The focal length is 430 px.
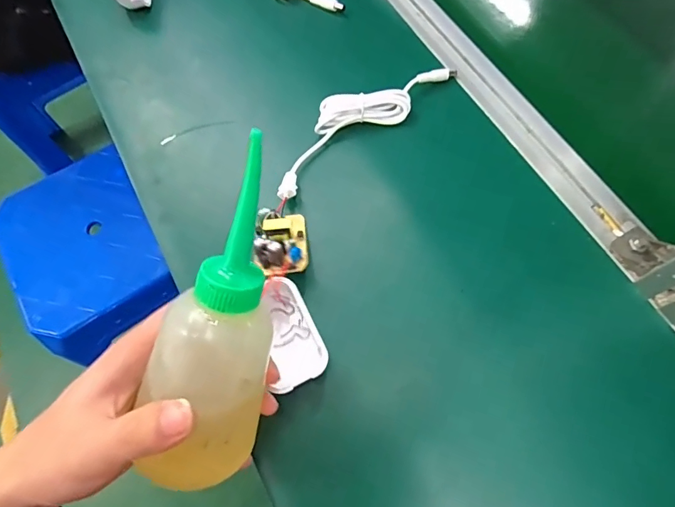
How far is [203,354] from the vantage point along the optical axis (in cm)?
20.8

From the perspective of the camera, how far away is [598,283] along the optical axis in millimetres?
316

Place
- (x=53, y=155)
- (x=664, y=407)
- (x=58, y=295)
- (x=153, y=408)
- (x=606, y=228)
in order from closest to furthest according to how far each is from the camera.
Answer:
1. (x=153, y=408)
2. (x=664, y=407)
3. (x=606, y=228)
4. (x=58, y=295)
5. (x=53, y=155)

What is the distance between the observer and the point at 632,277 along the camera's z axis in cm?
30.9

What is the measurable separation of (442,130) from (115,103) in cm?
29.9

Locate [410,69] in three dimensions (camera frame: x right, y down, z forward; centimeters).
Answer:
(7.1, -17.7, 40.9)

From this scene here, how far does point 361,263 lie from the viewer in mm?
345

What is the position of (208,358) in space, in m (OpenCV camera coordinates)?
(-0.061, 0.050, 0.209)

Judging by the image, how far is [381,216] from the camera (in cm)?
35.5

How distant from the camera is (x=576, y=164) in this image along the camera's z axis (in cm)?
35.4

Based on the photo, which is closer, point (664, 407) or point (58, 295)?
point (664, 407)

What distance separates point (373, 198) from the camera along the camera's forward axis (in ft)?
1.175

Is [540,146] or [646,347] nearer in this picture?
[646,347]

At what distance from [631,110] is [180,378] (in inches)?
19.73

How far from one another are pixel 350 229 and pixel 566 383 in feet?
0.669

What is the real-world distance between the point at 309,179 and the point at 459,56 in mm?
196

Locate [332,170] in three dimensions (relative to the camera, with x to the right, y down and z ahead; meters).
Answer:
(-0.003, -0.070, 0.364)

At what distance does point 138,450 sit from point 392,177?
0.264 m

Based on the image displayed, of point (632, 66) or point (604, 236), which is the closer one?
point (604, 236)

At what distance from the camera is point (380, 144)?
0.372m

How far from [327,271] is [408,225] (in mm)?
77

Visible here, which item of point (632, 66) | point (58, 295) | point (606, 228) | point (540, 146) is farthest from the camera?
point (58, 295)

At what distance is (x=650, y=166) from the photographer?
0.435m
